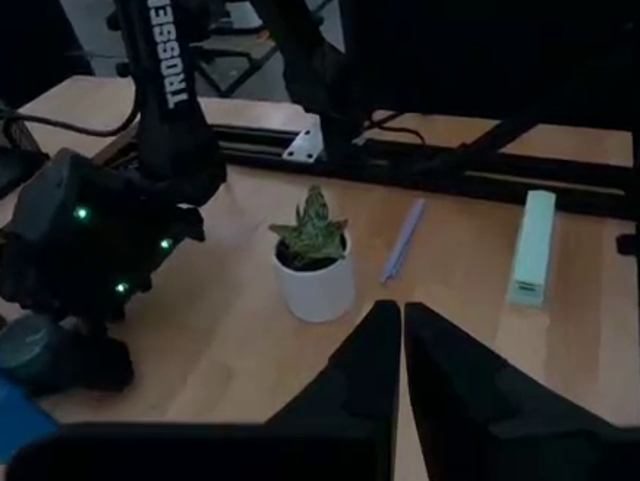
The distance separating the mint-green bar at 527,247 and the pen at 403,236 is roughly 13.8 cm.
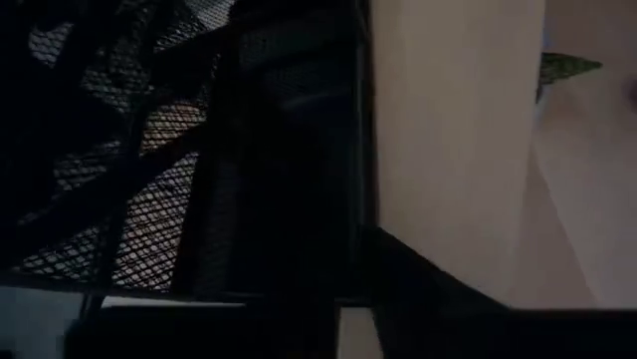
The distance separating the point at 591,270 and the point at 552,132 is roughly 10.4 cm.
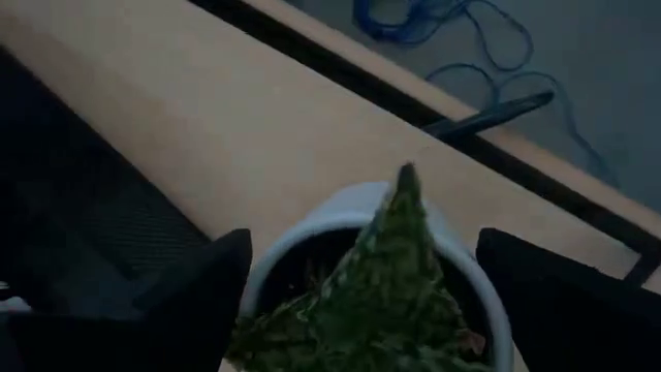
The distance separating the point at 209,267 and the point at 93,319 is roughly 3.2 cm.
